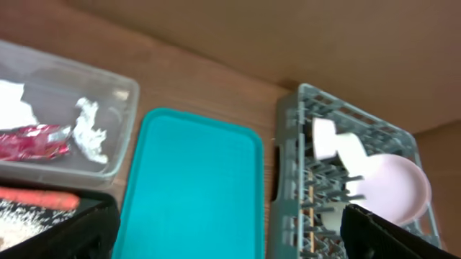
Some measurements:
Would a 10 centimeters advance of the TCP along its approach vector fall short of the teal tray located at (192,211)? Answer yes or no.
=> Yes.
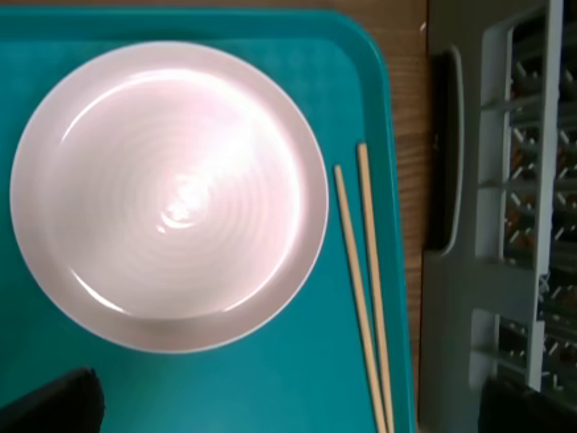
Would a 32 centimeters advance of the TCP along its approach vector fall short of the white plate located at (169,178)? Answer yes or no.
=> No.
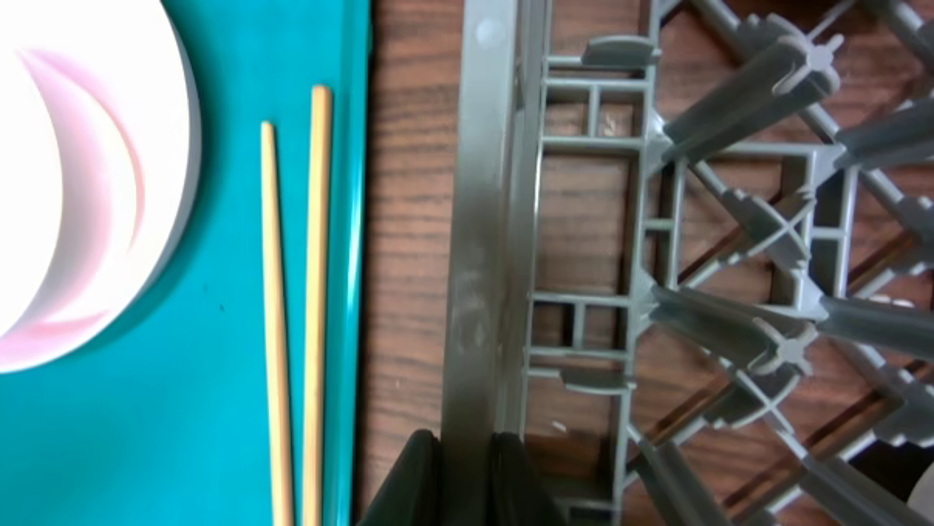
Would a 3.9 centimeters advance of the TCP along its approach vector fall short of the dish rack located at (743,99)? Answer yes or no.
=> Yes.
